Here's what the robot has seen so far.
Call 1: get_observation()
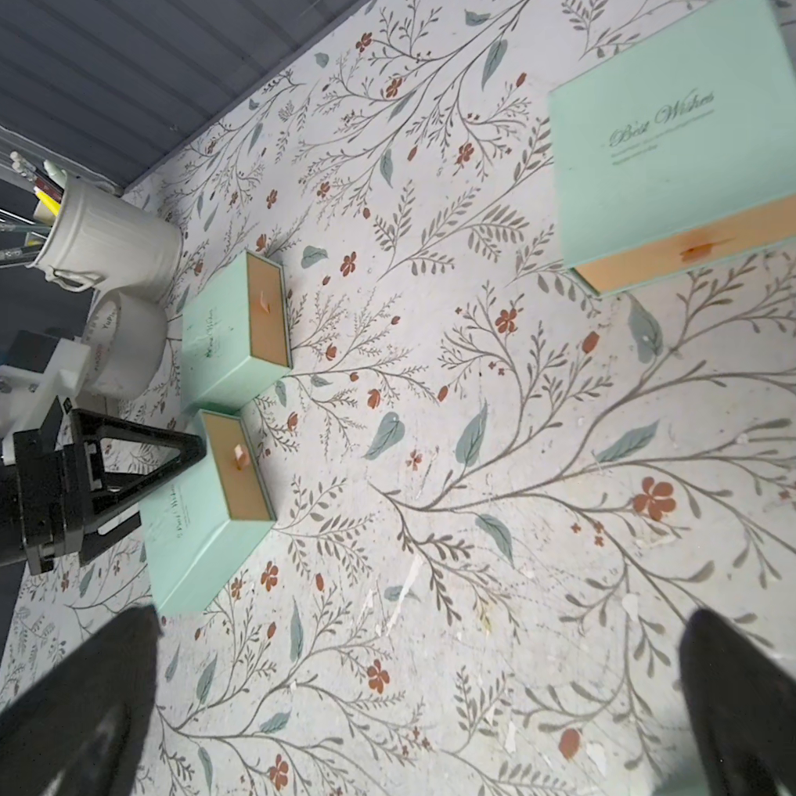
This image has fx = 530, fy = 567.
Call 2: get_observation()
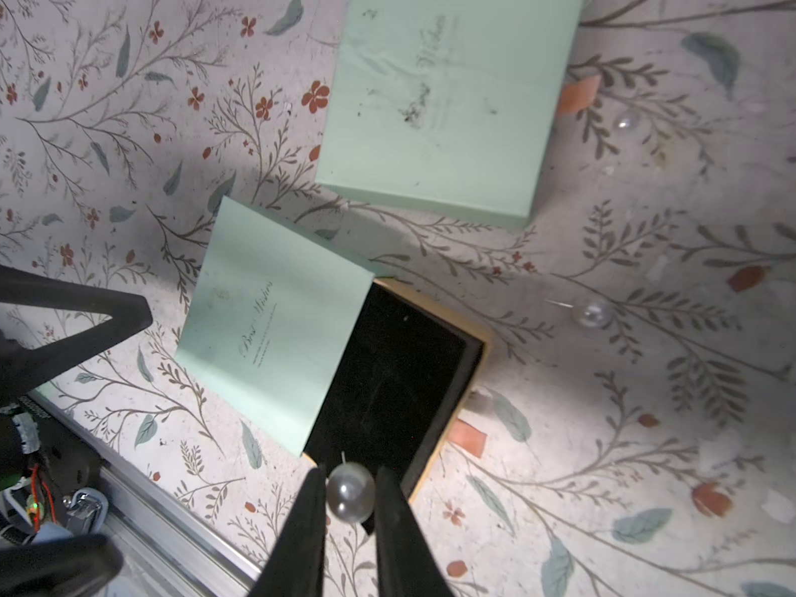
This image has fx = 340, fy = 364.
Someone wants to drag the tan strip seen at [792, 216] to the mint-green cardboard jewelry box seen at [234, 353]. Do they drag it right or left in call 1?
Left

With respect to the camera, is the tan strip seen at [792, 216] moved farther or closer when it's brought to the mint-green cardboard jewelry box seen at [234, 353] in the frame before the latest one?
Farther

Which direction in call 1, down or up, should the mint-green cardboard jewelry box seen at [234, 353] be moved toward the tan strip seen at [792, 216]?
Up

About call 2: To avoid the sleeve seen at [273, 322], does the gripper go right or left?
Right

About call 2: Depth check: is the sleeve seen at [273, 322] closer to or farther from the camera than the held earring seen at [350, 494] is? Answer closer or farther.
Farther

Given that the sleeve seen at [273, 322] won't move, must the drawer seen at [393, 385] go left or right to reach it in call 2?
Left

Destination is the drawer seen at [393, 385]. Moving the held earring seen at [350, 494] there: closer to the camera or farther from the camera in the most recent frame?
Farther

